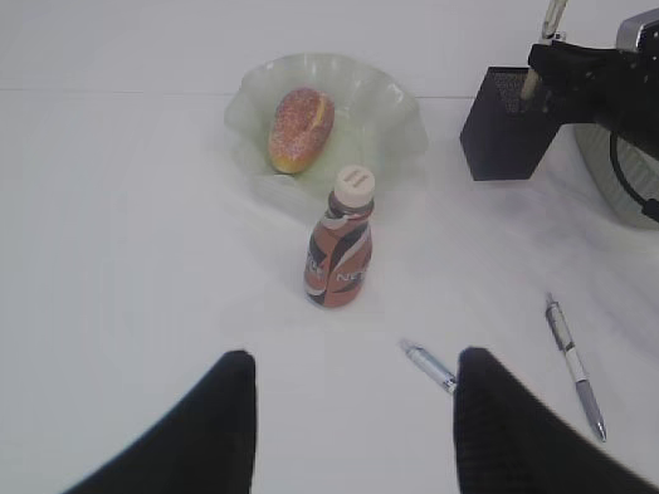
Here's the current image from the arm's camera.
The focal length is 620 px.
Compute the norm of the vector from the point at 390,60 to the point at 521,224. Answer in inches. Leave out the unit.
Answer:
11.3
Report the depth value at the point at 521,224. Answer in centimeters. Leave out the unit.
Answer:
68.4
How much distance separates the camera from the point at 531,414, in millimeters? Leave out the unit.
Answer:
92
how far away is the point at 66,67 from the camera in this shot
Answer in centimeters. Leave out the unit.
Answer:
73.9
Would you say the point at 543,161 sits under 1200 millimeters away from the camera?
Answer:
Yes
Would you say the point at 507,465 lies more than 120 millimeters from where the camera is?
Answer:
No
